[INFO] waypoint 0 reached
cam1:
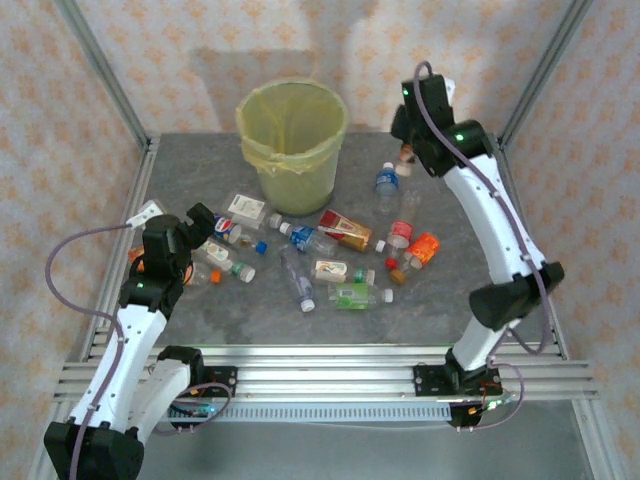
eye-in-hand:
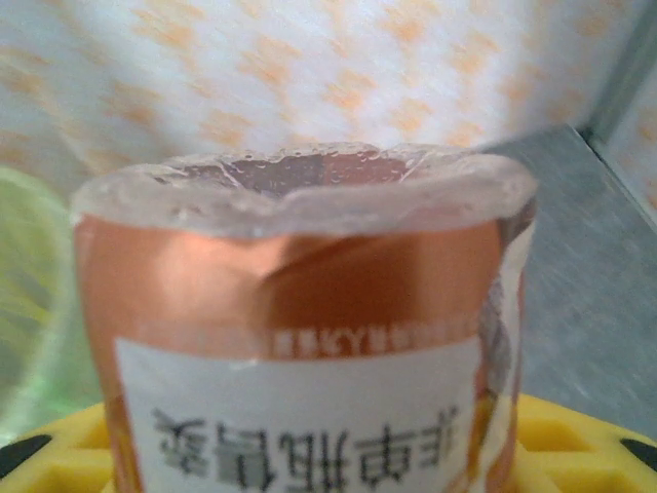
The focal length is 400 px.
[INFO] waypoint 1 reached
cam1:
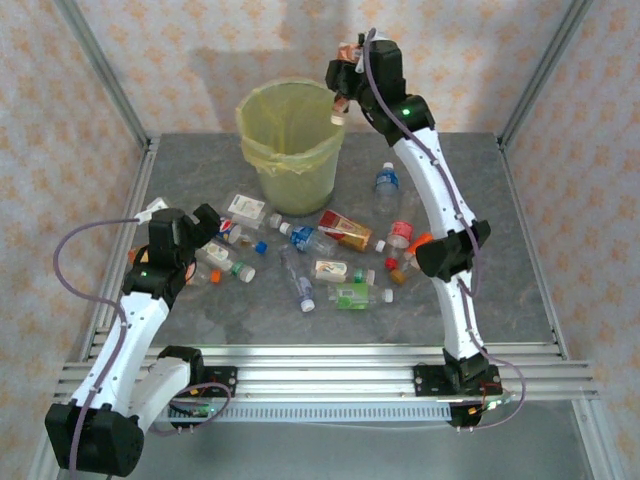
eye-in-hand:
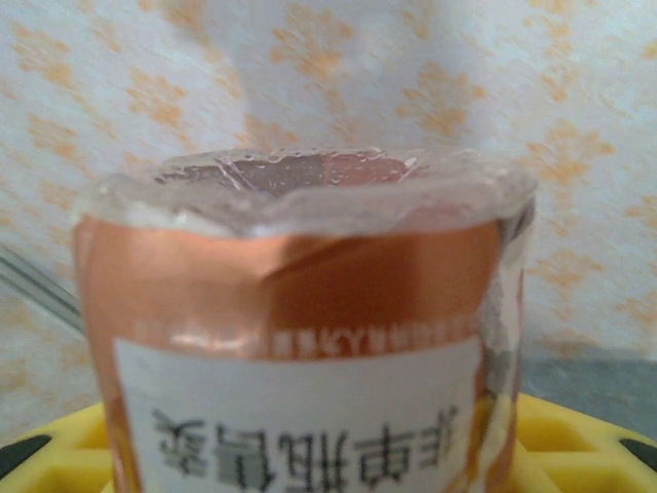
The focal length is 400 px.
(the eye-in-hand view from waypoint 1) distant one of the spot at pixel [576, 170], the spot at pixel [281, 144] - the spot at pixel [281, 144]
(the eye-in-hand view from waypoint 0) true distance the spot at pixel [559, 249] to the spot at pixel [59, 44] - 21.7 in
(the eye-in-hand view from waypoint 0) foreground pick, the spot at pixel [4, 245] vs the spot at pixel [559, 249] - the spot at pixel [4, 245]
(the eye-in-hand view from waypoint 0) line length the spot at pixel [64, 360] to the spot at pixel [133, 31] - 11.0 in
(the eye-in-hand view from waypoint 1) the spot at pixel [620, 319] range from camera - 15.1 in
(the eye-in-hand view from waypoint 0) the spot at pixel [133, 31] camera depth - 13.4 in
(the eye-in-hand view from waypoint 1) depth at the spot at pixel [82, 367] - 27.0 in
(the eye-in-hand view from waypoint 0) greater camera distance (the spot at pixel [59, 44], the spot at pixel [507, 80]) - the spot at pixel [507, 80]
